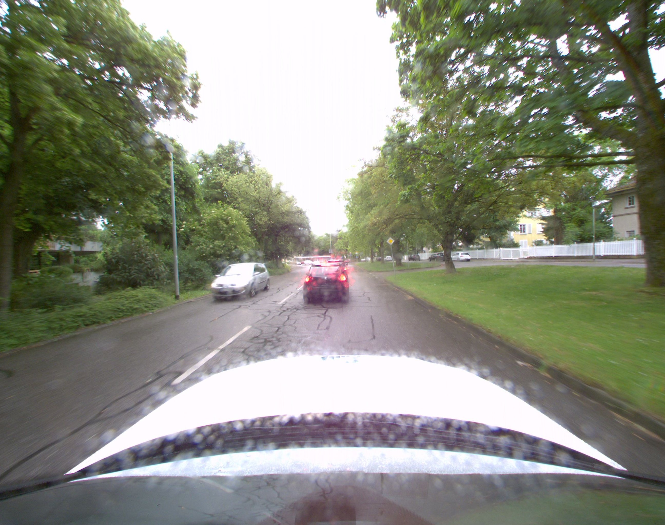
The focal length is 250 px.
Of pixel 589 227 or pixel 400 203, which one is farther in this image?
pixel 589 227

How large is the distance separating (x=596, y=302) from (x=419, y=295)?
4921mm

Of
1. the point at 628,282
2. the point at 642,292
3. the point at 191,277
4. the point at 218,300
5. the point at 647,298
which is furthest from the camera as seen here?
the point at 191,277

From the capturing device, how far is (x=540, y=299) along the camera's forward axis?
23.1ft

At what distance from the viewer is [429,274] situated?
18990 millimetres

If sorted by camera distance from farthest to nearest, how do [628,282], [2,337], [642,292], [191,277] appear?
[191,277]
[628,282]
[642,292]
[2,337]

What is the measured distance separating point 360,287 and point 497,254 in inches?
1279

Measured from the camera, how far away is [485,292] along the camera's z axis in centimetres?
910

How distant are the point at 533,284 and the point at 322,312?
27.9 ft

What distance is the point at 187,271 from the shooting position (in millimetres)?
15463

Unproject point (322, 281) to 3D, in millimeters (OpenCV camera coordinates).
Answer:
(-524, 726, 8898)

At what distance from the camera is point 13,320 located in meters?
5.74

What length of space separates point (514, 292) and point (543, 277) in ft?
15.3

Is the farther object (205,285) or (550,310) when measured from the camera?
(205,285)

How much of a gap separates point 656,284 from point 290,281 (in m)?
17.7

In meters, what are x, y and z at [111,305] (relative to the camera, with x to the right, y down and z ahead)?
(-7.17, 1.38, 7.89)

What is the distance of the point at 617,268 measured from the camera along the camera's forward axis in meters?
11.8

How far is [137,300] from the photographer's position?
8.93 m

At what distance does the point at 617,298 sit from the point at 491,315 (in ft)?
11.2

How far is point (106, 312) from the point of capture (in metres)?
7.58

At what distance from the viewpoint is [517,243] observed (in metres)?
38.5

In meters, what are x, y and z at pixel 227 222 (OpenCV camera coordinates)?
(-7.98, -2.76, 18.17)

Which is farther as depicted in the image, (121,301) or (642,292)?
(121,301)
